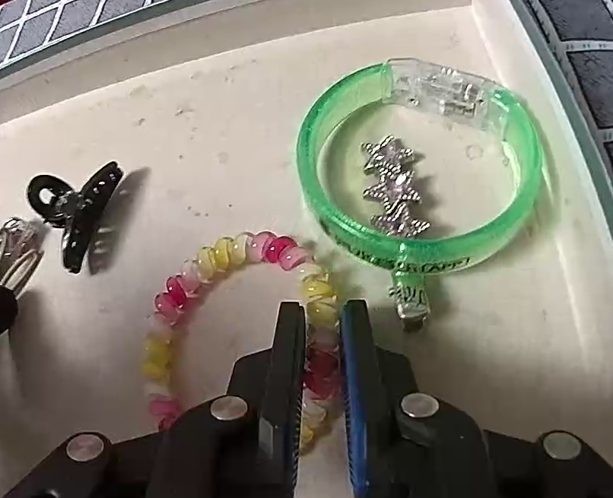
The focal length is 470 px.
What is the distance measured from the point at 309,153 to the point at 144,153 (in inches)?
3.01

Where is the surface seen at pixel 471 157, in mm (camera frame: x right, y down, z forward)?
(55, -30, 146)

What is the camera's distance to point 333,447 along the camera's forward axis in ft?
0.404

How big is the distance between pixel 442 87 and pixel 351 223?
0.060 metres

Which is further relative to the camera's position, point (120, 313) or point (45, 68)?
point (45, 68)

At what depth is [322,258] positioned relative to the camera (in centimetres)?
14.1

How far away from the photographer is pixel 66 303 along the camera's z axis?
15.9 centimetres

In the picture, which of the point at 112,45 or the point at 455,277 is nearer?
the point at 455,277

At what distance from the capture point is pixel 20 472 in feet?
0.458

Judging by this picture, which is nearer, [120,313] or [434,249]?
[434,249]

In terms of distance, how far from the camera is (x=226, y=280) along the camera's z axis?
14.7 cm

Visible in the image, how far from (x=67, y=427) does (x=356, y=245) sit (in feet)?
0.390

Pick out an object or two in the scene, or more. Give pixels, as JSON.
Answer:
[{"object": "green bangle", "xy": [418, 168]}, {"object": "bracelet", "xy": [239, 255]}]

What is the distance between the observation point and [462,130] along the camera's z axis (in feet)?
0.493

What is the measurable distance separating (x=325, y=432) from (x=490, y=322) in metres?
0.056

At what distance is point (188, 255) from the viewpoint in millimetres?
155

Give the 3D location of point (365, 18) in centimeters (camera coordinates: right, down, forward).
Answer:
(2.4, -9.4, 17.4)

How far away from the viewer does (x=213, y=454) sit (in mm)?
71
